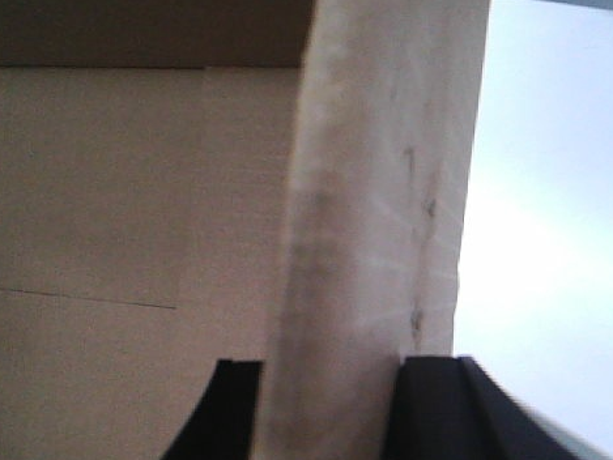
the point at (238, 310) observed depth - 0.347 meters.
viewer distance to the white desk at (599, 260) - 0.570 meters.
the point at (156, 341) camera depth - 0.355 meters.
